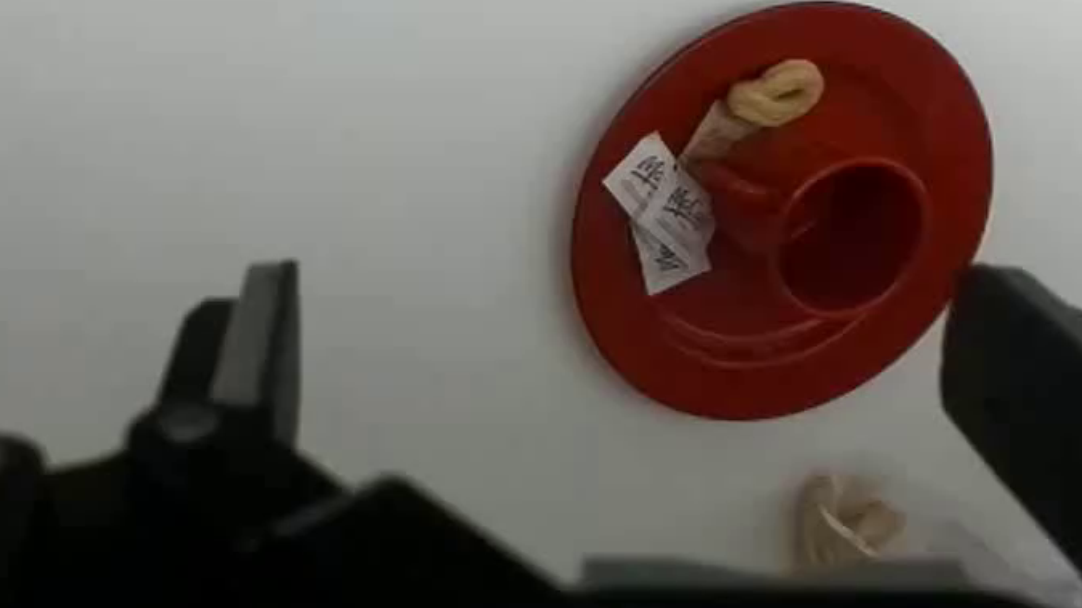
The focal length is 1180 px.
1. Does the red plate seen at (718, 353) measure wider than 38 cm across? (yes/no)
no
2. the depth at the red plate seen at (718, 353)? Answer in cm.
~70.6 cm
